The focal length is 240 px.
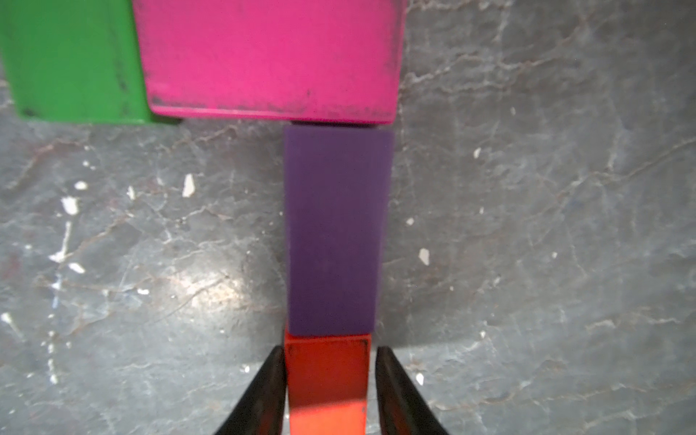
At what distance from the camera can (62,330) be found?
0.285 ft

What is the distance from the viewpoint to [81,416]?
9.8cm

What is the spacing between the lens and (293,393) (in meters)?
0.082

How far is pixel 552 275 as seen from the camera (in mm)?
100

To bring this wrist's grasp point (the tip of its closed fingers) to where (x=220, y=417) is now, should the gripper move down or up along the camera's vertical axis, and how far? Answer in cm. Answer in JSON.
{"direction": "down", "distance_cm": 2.9}

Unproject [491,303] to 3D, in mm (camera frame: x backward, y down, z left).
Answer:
(-101, 33, -65)

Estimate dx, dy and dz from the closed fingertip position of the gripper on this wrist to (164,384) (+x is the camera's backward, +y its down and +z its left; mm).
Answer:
(-2, 12, 69)

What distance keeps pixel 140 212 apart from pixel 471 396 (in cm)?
15.4

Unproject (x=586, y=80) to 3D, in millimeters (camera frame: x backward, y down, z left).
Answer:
(-79, -42, -82)

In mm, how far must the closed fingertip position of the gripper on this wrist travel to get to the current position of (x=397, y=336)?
27

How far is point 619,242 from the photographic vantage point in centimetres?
9.8

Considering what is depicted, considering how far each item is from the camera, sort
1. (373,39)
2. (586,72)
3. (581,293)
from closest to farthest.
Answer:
(373,39)
(586,72)
(581,293)

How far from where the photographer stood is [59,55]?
0.053 metres

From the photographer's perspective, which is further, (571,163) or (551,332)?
(551,332)

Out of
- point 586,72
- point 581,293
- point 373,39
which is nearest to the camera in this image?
point 373,39

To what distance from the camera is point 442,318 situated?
0.101 metres

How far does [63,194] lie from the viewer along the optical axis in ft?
0.244

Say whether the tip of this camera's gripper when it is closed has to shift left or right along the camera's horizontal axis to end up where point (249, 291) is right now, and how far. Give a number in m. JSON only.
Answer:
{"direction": "left", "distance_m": 0.032}

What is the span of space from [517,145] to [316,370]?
3.87 inches

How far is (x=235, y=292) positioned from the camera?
8.9 cm

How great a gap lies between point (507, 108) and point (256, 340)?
0.388 ft

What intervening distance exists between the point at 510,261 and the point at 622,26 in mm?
77

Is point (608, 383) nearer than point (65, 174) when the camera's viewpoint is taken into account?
No

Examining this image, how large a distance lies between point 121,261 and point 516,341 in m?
0.159

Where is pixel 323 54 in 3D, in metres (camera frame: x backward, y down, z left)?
(-0.058, -0.036, 0.003)

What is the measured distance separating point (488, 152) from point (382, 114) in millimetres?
45
